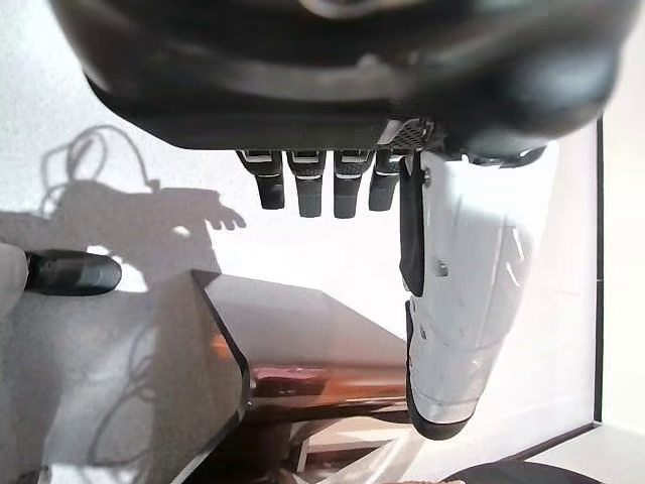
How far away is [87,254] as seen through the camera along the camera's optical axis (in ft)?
1.598

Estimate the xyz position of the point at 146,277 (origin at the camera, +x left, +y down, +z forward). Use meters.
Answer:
(0.307, 0.065, 0.542)

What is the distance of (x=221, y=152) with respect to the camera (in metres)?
0.604

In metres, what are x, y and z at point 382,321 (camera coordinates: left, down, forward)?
(-0.121, 0.204, 0.810)

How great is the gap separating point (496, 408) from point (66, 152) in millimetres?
1239

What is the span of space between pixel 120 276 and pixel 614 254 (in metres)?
1.715

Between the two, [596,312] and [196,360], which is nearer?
[196,360]

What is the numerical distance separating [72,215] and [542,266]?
1361 mm

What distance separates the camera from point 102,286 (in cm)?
49.5

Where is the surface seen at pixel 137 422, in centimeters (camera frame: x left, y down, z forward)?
(32.4, 30.6, 54.7)

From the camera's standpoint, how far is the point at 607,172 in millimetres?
1428

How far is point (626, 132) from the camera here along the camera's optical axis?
138.6 cm

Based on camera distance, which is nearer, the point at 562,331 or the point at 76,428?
the point at 76,428

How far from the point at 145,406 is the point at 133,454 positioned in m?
0.078

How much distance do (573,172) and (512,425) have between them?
1003mm

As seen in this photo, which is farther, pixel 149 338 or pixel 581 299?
pixel 581 299

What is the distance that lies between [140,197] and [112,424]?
367 mm

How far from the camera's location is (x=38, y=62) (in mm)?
472

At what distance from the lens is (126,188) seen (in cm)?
52.5

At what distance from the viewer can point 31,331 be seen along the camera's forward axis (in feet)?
1.559

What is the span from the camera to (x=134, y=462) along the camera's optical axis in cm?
54.6
